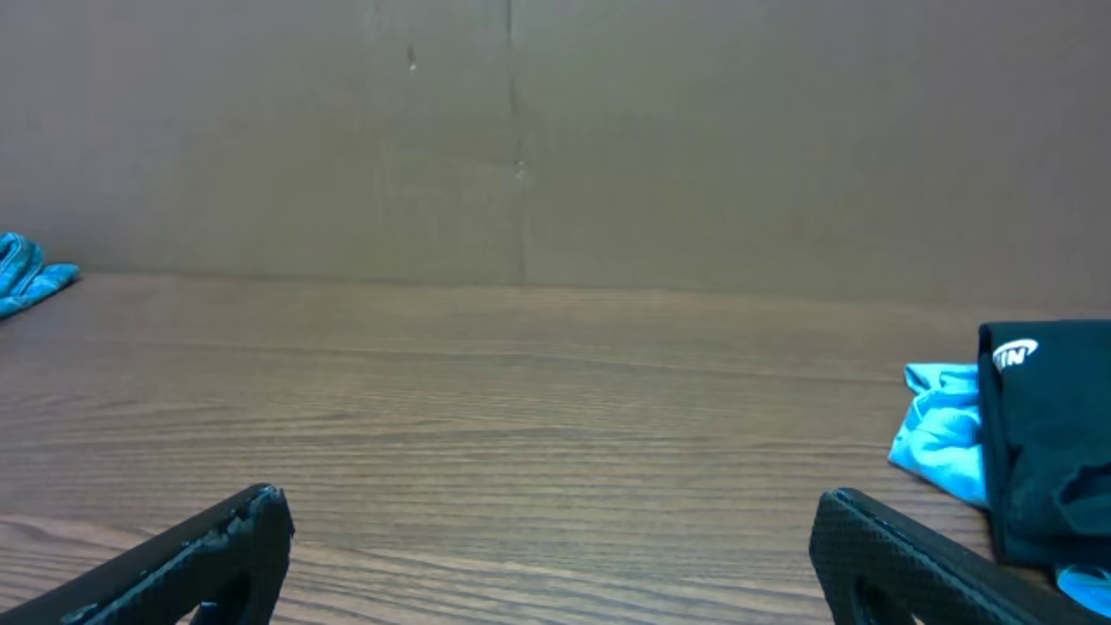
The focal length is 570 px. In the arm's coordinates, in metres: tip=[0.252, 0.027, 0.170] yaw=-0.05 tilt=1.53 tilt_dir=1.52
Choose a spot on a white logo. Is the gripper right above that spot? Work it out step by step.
White logo: at (1012, 353)
Going straight down, the gripper lands: below the picture
Error right in the picture ≈ 0.288 m
Error up in the picture ≈ 0.236 m
Picture right, in the arm's axes = (cos(yaw), sin(yaw)) = (cos(-0.05), sin(-0.05)) = (0.999, -0.050)
Picture up, in the arm's axes = (-sin(yaw), cos(yaw)) = (0.050, 0.999)
Move = error right × picture right + error up × picture up = 0.288 × (0.999, -0.050) + 0.236 × (0.050, 0.999) = (0.300, 0.221) m
New position = tip + move = (0.252, 0.027) + (0.300, 0.221) = (0.552, 0.248) m
Distance to move = √(0.300² + 0.221²) = 0.373 m
Lined up (within 0.02 m)? 0.373 ≥ 0.02, so no
